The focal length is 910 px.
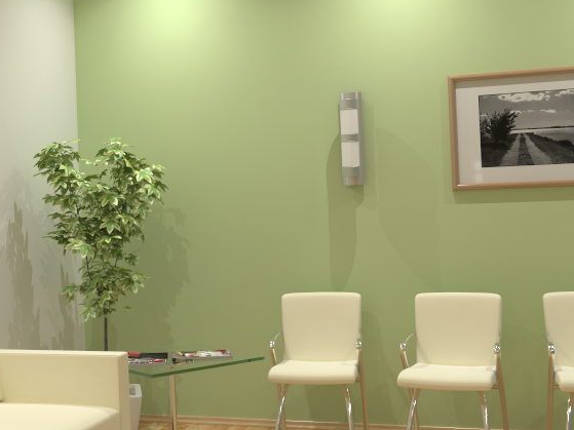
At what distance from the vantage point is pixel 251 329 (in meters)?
5.96

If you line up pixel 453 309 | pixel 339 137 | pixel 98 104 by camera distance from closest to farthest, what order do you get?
pixel 453 309 → pixel 339 137 → pixel 98 104

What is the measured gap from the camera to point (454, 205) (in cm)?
564

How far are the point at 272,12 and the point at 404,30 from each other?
0.85 m

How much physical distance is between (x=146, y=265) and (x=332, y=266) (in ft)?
4.18

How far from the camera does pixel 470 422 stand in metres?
5.64

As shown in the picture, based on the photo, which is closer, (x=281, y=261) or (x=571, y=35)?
(x=571, y=35)

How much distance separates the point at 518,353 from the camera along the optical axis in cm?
557

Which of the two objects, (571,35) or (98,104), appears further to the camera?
(98,104)

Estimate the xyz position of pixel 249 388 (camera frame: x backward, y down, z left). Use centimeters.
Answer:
(-598, 113, 25)

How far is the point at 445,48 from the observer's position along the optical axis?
5626 millimetres

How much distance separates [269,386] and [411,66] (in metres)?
2.23

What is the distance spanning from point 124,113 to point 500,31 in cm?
249

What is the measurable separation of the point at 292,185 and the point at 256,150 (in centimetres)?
33

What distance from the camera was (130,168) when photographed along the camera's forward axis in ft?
18.5

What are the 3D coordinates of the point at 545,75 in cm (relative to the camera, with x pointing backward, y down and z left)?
(-549, -82, -151)

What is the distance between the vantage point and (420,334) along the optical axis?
5452 millimetres

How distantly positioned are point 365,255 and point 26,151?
7.27 ft

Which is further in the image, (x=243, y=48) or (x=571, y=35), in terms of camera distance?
(x=243, y=48)

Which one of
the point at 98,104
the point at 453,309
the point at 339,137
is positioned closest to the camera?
the point at 453,309

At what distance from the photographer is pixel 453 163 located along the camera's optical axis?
5610mm

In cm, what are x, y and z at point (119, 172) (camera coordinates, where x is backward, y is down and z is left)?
(-555, -26, 103)

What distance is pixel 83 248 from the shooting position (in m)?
5.33
